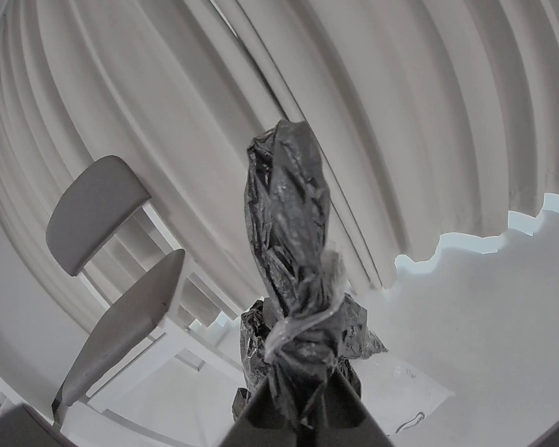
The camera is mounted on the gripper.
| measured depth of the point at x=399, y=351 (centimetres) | 39.2 |
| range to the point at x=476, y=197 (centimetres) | 41.6 |
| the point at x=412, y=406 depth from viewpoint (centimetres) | 26.9 |
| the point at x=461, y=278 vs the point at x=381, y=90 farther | point at x=461, y=278 |
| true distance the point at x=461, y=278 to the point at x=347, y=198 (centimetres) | 42.1 |
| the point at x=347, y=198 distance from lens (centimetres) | 45.6 |
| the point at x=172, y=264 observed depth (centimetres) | 44.6 |
